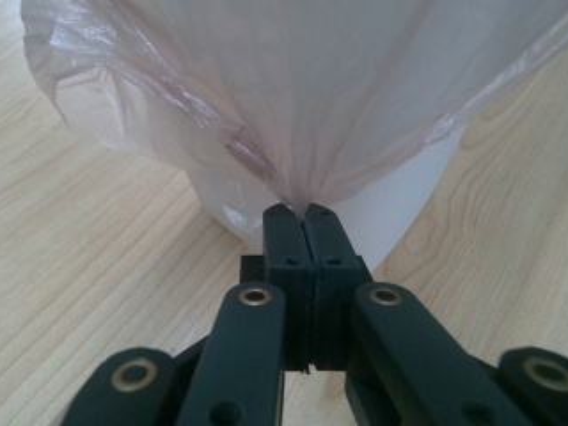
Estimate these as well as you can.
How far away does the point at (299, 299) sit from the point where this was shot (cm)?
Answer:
8.1 cm
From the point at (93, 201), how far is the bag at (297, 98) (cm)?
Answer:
15.8 cm
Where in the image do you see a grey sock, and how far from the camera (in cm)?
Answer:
not in frame
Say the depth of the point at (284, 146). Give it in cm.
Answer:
11.7 cm
